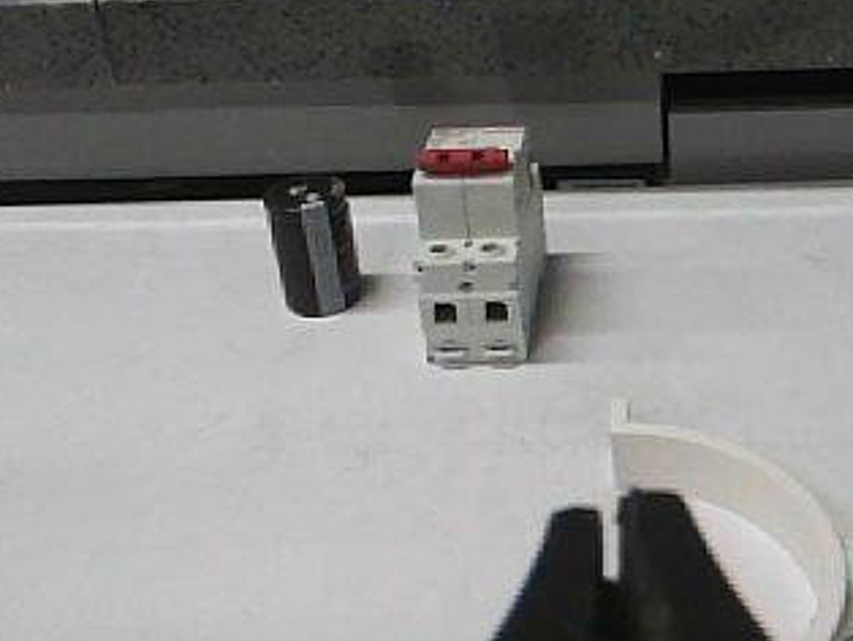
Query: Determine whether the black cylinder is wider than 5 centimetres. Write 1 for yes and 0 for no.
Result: 0
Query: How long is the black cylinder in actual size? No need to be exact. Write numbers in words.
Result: Five centimetres.
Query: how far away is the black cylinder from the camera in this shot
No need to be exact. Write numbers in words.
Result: Forty-nine centimetres.
